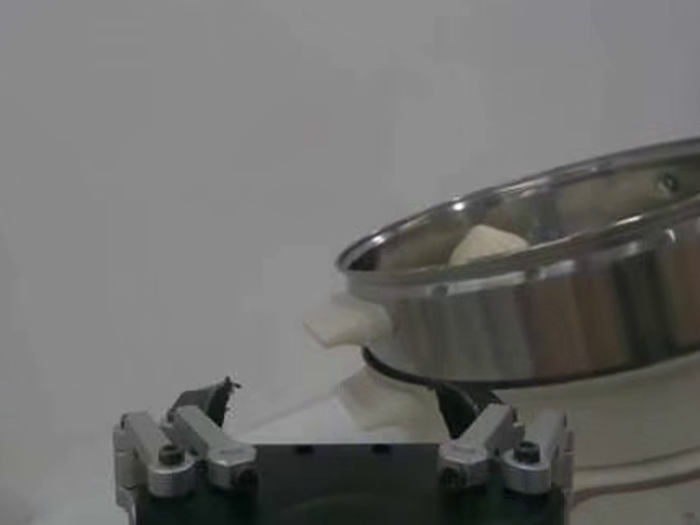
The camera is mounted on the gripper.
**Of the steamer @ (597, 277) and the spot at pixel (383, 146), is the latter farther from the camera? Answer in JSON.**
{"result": true}

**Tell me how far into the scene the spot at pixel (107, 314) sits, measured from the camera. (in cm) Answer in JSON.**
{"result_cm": 62.6}

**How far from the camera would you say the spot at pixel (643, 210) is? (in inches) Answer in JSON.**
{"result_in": 18.6}

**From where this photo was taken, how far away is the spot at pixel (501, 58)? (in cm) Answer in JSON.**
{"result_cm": 72.5}

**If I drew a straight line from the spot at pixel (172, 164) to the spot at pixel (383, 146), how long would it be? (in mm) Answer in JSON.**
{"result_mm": 264}

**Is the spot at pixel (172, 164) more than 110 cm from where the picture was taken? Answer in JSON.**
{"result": false}

